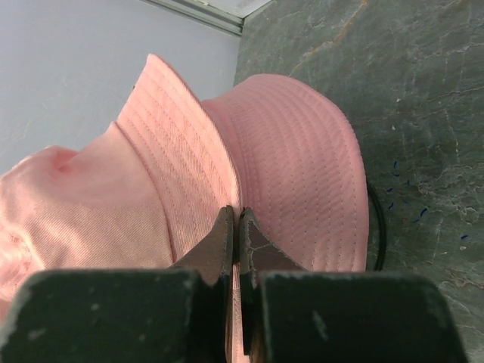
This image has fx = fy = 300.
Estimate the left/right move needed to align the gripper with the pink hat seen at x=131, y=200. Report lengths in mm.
left: 54 mm
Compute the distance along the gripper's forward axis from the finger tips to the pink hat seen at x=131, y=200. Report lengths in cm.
approx. 0.6 cm
